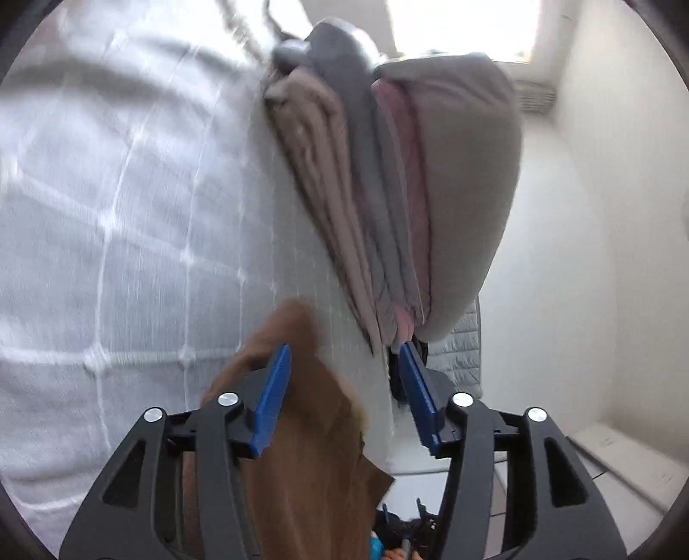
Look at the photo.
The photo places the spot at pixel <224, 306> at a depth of 18.3 centimeters.
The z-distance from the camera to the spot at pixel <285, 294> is 28.9 centimeters.
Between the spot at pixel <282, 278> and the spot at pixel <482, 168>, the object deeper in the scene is the spot at pixel <482, 168>.
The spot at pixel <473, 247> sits 51.2 centimeters from the camera.
